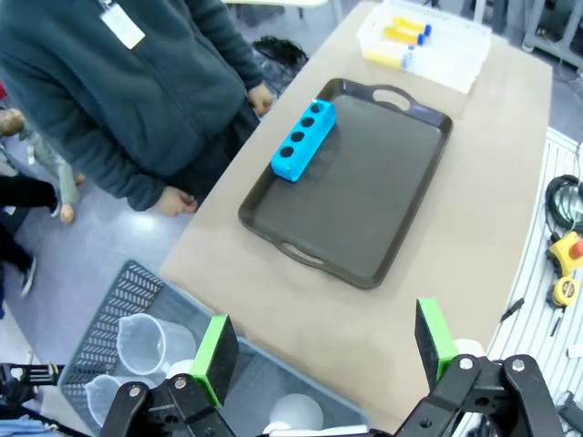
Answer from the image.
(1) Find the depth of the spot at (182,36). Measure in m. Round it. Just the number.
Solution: 0.55
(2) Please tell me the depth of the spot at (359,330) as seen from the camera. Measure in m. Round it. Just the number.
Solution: 0.51
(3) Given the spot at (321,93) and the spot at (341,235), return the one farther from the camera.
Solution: spot at (321,93)
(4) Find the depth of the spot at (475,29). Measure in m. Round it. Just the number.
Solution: 0.64
